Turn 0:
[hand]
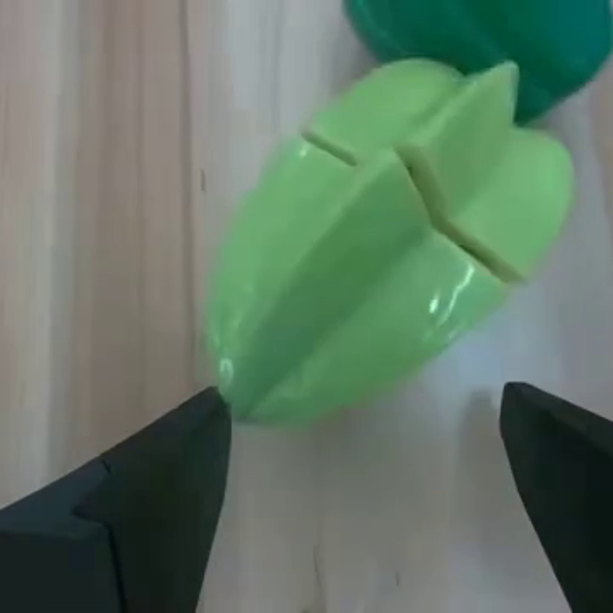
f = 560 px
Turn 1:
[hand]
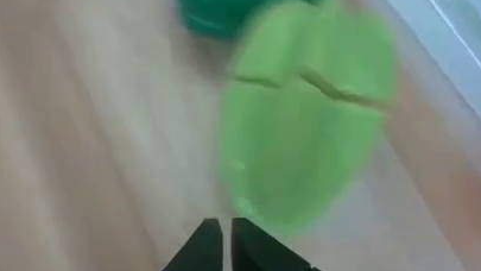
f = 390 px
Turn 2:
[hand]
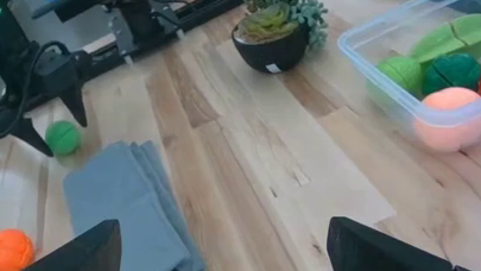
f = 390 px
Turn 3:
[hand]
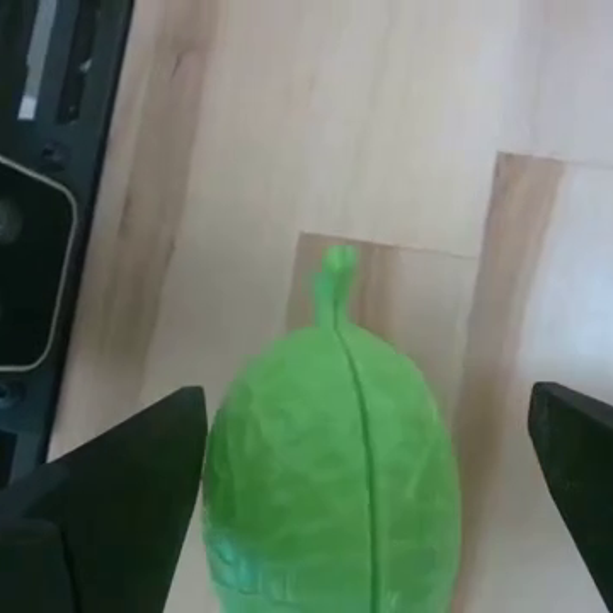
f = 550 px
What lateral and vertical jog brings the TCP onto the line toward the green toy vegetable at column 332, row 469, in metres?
left 0.008 m, then down 0.001 m
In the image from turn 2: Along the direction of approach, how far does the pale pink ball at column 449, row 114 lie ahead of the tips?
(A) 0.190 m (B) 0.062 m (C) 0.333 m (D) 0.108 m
(A) 0.190 m
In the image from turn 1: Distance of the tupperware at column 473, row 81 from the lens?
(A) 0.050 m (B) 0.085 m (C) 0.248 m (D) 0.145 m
(D) 0.145 m
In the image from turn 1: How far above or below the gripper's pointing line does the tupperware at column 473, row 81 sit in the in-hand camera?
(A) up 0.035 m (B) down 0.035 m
(A) up 0.035 m
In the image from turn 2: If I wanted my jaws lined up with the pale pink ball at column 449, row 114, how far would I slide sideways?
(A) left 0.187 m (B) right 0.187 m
(B) right 0.187 m
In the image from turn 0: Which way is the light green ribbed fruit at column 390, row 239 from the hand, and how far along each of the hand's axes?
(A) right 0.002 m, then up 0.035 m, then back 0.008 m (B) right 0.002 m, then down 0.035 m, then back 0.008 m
(A) right 0.002 m, then up 0.035 m, then back 0.008 m
